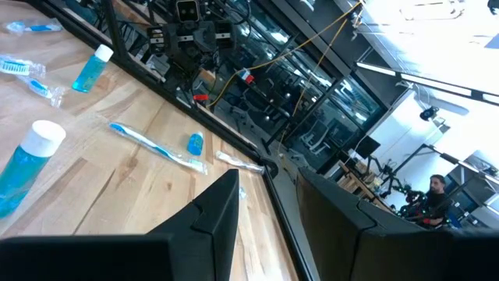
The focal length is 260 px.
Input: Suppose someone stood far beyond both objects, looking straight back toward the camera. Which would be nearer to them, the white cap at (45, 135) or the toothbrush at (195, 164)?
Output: the toothbrush
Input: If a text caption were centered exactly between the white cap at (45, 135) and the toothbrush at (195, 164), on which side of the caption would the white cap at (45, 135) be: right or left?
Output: left
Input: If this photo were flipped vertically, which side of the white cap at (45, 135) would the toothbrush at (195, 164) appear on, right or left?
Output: right
